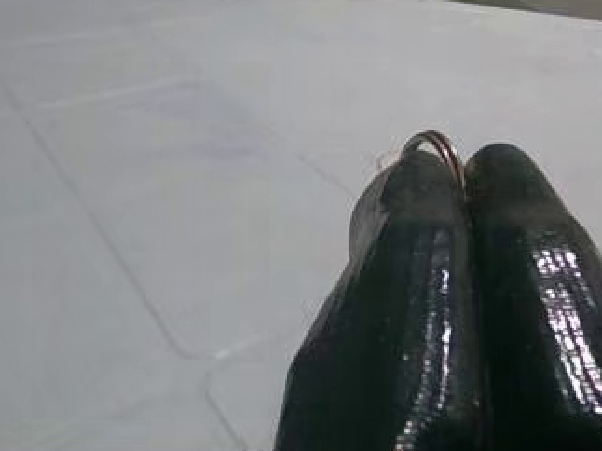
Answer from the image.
how far away is point 269,168 from the camera in this shot
Measure in cm. Reply in plain English.
The photo places point 269,168 at a depth of 38 centimeters.
Length of the straight line joining point 191,166 and point 297,92? Measure in cm. Reply in plain English.
Point 191,166 and point 297,92 sit about 12 centimeters from each other.
Which one is farther, camera-wise: point 472,172 or point 274,328? Reply in plain English.
Ranking point 472,172 and point 274,328 by depth, the farther comes out as point 274,328.
What's the distance from my viewpoint to point 17,258? Measure in cm. Reply in plain English.
In camera coordinates, point 17,258 has a depth of 30 centimeters.
Ranking point 191,166 and point 297,92 by distance from the camera, which comes out farther? Reply in plain English.
Comparing how far point 191,166 and point 297,92 are from the camera, the farther is point 297,92.
